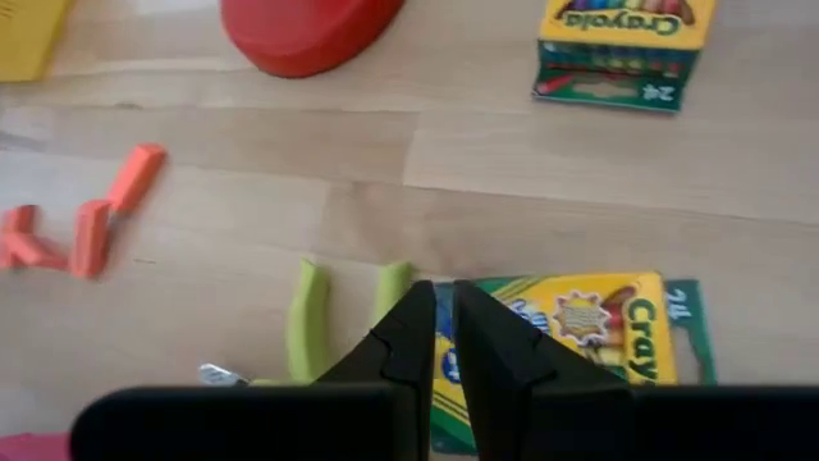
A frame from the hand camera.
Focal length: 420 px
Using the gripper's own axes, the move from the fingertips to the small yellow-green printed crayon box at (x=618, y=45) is 86 mm right, 68 mm up and 112 mm forward.
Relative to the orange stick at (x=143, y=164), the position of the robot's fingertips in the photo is lower.
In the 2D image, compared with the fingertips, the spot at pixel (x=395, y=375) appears lower.
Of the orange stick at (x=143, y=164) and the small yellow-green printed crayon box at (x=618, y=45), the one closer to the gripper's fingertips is the small yellow-green printed crayon box.
